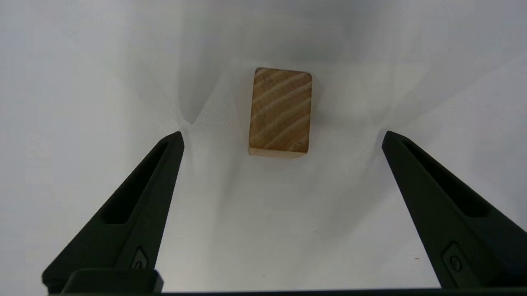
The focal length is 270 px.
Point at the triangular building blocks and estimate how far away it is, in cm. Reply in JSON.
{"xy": [280, 112], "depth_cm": 11.2}
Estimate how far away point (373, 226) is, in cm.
18.5
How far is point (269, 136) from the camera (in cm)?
11.1
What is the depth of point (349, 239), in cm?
19.5
